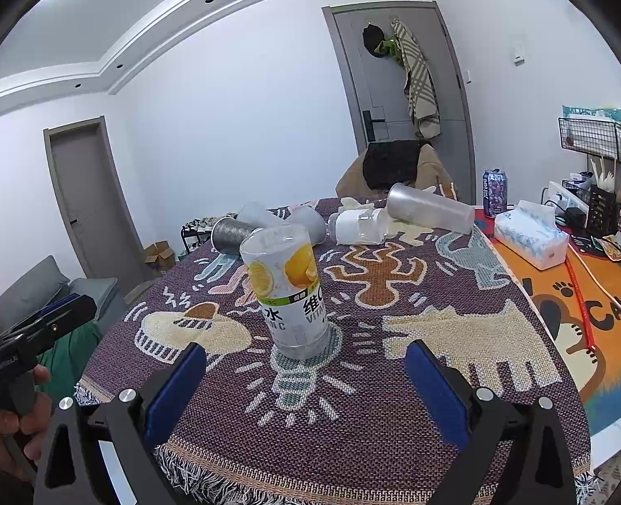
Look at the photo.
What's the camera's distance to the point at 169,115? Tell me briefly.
1.83 metres from the camera.
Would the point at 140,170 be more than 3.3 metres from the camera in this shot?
No.
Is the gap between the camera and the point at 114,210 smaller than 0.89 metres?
No.
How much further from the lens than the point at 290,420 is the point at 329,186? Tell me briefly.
Around 1.72 metres, I think.
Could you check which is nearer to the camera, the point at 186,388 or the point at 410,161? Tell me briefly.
The point at 186,388 sits closer.
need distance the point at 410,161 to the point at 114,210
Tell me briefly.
About 2.78 metres apart.
